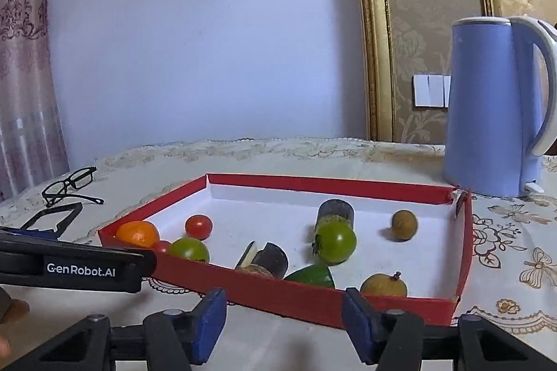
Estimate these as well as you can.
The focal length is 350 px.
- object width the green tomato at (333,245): 0.035 metres
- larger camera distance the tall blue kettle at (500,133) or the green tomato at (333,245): the tall blue kettle
